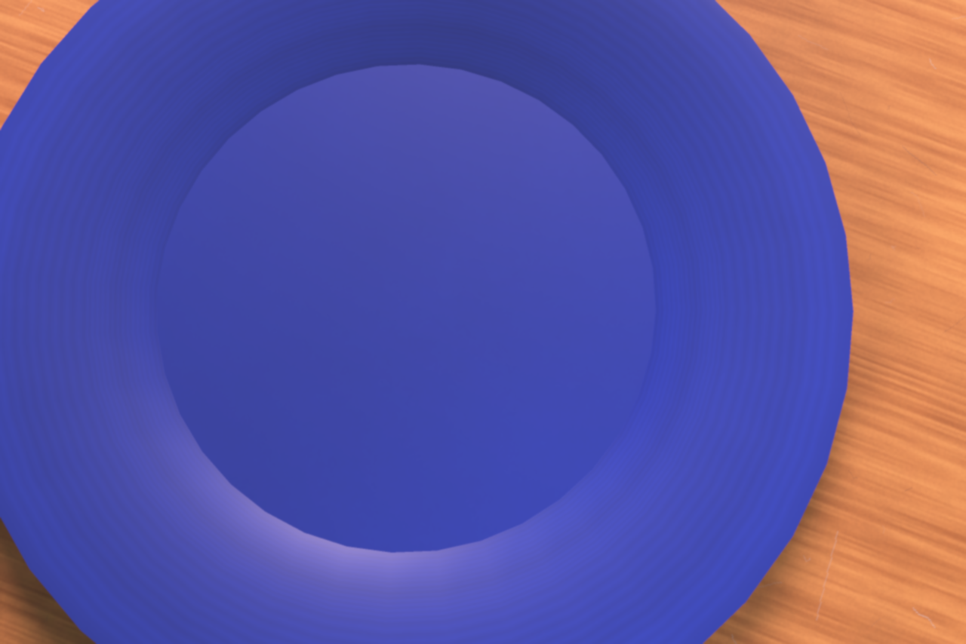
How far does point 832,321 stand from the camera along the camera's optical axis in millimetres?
318

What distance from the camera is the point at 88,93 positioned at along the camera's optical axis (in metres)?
0.331

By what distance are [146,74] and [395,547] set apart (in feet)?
0.449

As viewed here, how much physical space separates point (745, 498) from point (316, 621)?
0.350 feet

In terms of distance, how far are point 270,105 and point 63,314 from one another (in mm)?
76

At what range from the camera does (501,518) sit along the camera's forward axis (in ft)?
1.046

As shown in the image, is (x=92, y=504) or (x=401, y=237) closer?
(x=92, y=504)

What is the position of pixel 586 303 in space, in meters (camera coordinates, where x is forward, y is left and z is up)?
(0.329, -0.026, 0.005)

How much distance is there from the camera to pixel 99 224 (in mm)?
327

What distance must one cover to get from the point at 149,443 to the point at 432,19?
131 millimetres

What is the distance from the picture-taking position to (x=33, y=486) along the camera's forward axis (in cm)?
31.1

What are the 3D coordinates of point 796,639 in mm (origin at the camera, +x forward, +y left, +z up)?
(317, -77, -78)

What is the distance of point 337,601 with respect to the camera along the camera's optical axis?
31.1 centimetres

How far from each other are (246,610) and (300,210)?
10.1 centimetres

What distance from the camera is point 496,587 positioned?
0.312 metres

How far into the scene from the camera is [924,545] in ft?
1.055

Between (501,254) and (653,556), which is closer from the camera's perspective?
(653,556)

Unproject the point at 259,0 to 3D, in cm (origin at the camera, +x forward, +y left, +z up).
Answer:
(33.7, 5.8, 8.4)

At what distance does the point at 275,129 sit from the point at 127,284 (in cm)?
5.5

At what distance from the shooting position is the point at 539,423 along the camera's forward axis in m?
0.323
